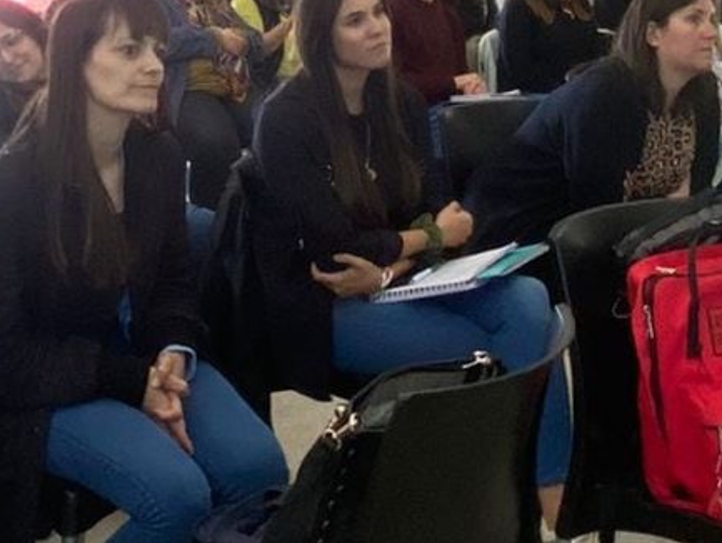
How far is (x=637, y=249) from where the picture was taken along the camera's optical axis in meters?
2.22

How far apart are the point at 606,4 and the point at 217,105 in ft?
9.50

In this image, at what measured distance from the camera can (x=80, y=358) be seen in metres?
2.24

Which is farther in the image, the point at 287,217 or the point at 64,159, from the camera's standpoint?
the point at 287,217

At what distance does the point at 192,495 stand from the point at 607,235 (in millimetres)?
761

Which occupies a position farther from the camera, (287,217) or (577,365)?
(287,217)

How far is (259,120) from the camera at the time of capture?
2.81 m

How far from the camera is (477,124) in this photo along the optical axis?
11.8 ft

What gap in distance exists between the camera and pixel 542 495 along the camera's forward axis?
2.73 meters

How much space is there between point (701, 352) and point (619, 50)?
1.34 meters

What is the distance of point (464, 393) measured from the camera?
150 cm

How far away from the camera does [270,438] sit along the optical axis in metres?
2.35

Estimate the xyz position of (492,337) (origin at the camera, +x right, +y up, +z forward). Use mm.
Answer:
(250, -125, 2796)

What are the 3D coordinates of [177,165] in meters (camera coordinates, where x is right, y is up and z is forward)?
(-0.32, 0.18, 2.51)

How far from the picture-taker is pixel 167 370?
233 cm

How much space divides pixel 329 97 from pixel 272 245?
346mm

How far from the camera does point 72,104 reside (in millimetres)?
2327

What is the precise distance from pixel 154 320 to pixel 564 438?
0.83 metres

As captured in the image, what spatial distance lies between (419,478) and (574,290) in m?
0.76

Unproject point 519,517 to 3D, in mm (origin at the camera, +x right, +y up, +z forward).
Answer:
(193, -300, 1806)
